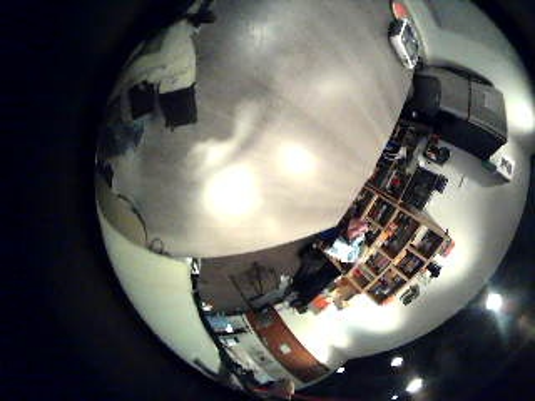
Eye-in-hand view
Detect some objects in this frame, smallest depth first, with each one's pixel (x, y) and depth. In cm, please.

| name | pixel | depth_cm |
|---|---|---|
| ceiling light | [229, 194] | 18.4 |
| red object | [356, 226] | 130.2 |
| wooden bookshelf | [402, 239] | 151.3 |

